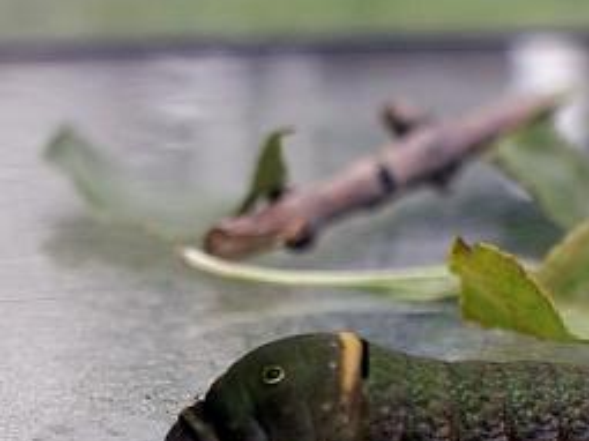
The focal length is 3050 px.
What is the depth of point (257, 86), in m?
0.396
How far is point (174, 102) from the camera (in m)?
0.386
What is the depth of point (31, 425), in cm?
26.7
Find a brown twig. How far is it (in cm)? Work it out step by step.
Position in the image: (375, 174)
Edge pixels: (213, 252), (546, 95)
Size in pixels = sqrt((546 - 213)^2 + (252 - 95)^2) = 368 px
Actual size: about 4.1 cm
Depth = focal length * actual size / size in pixels = 3050 * 4.1 / 368 = 34.0 cm
